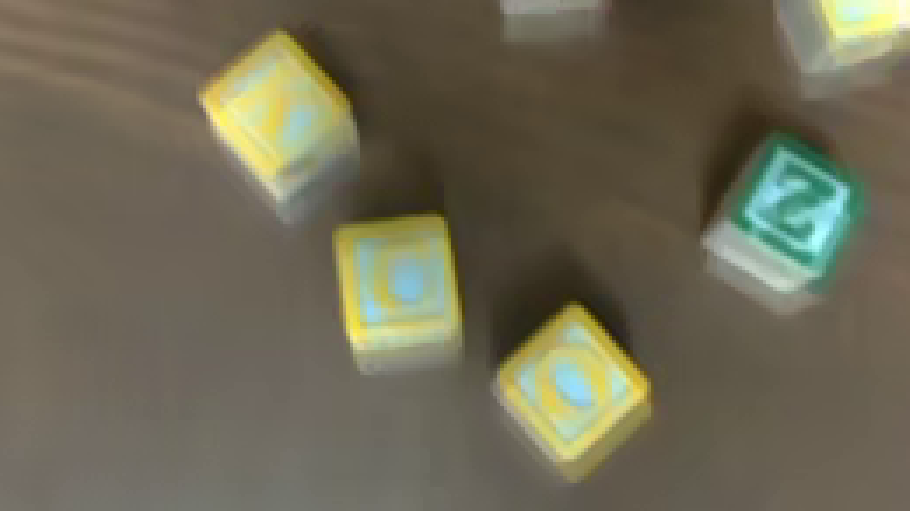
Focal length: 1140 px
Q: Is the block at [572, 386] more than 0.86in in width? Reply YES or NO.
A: YES
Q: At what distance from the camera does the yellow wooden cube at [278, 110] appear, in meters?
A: 0.305m
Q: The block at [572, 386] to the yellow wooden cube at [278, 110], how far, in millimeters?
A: 107mm
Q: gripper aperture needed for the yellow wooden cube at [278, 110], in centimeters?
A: 4.2cm
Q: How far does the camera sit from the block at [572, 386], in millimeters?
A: 292mm
